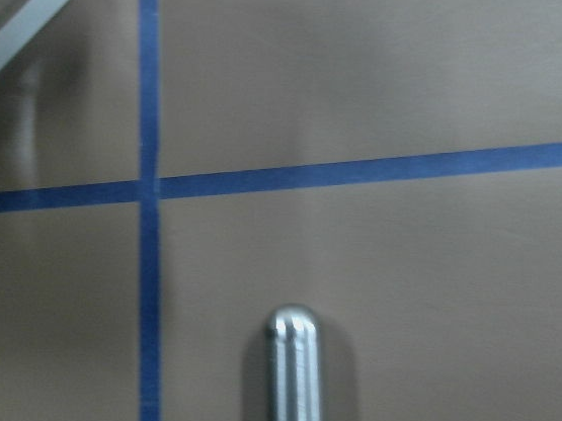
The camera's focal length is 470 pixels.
- distance from camera to point <322, 149>? Use meters. Answer in JSON.
- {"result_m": 0.210}
- Please report the distance between the lens and point <545, 52>. Use meters. Answer in JSON.
- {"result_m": 0.198}
- Estimate depth: point <481, 63>. Use meters. Answer in JSON.
- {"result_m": 0.202}
- Looking at this photo, what's the depth of point <166, 362>? Use meters. Answer in JSON.
- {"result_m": 0.213}
- What distance is point <94, 134> from the camera at? Use meters. Answer in JSON.
- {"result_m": 0.227}
- So how far is point <94, 134> from point <322, 149>? Use meters. Answer in JSON.
- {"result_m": 0.109}
